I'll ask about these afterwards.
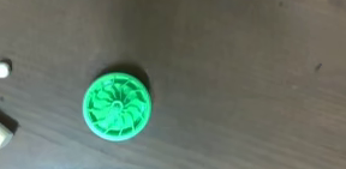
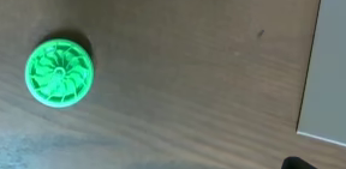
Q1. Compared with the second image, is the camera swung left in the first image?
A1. yes

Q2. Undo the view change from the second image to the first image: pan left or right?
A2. right

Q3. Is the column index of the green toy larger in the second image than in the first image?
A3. no

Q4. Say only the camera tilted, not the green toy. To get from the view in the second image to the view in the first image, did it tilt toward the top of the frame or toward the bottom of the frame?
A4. toward the top of the frame

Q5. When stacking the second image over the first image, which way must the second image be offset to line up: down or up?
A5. down

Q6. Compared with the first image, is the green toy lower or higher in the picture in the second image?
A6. higher

